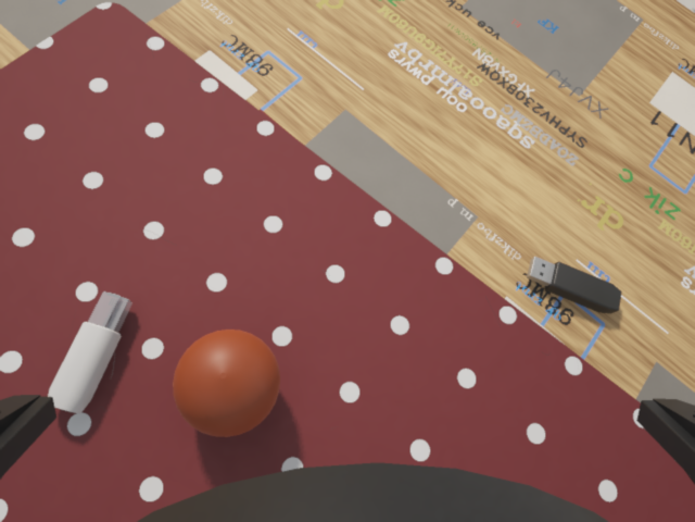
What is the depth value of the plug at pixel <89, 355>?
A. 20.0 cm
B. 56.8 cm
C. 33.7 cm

A

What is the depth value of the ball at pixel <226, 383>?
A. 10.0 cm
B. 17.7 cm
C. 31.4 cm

B

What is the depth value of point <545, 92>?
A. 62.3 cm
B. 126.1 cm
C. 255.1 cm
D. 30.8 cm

D

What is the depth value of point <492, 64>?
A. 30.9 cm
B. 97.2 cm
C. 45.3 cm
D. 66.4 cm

A

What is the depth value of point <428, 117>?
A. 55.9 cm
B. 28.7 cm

B

